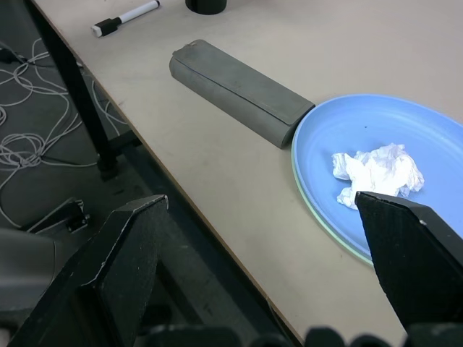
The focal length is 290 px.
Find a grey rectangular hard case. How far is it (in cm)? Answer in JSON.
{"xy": [239, 90], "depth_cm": 27.3}
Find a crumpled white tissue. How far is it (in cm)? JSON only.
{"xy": [380, 170], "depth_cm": 22.3}
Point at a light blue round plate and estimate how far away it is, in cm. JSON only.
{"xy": [377, 136], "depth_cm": 27.4}
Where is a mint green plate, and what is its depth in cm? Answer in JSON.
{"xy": [328, 228], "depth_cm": 20.8}
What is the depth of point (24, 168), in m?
0.981
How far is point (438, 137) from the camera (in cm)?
26.6
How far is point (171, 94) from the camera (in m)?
0.299
